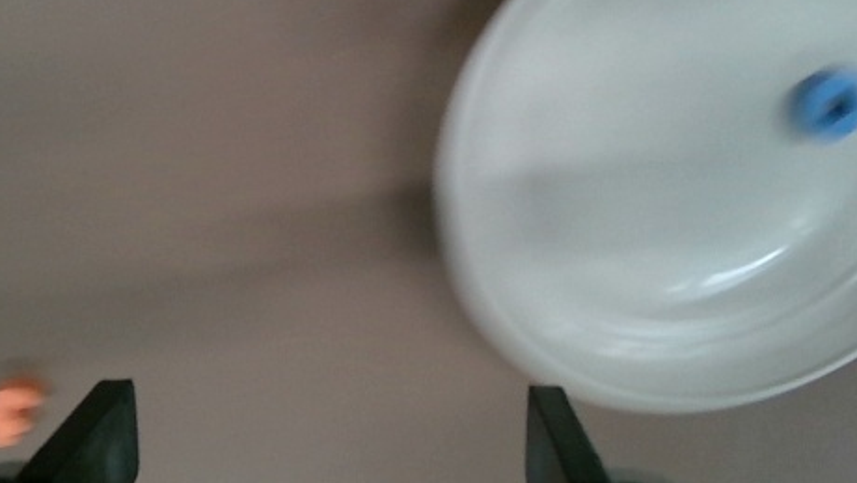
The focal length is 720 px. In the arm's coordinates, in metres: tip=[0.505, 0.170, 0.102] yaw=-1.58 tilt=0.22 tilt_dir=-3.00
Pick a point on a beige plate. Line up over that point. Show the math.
Beige plate: pixel (716, 131)
Going straight down, the gripper lands at: (341, 209)
Gap right in the image ≈ 0.135 m
Gap up in the image ≈ 0.028 m
Image right, in the arm's axes = (cos(yaw), sin(yaw)) = (cos(-1.58), sin(-1.58)) = (-0.009, -1.000)
Image up, in the arm's axes = (-sin(yaw), cos(yaw)) = (1.000, -0.009)
Move = gap right * image right + gap up * image up = 0.135 * (-0.009, -1.000) + 0.028 * (1.000, -0.009) = (0.027, -0.135) m
Target = tip + move = (0.505, 0.170) + (0.027, -0.135) = (0.532, 0.035) m
Distance to move = sqrt(0.027^2 + (-0.135)^2) = 0.138 m
Lined up to begin with (within 0.02 m)? 0.138 >= 0.02, so no
